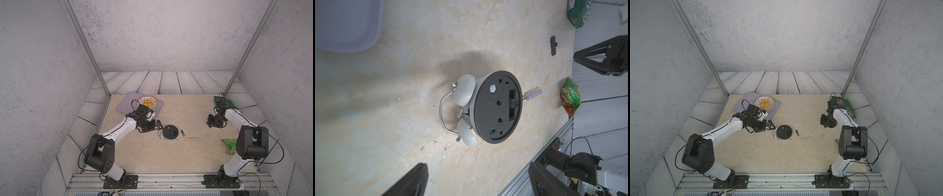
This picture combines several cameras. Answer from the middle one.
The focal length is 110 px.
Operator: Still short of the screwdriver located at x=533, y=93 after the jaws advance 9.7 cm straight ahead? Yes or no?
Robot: yes
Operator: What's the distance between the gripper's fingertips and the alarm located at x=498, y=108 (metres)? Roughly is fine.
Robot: 0.10 m
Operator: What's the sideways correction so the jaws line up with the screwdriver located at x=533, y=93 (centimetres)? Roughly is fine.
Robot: 17 cm to the right
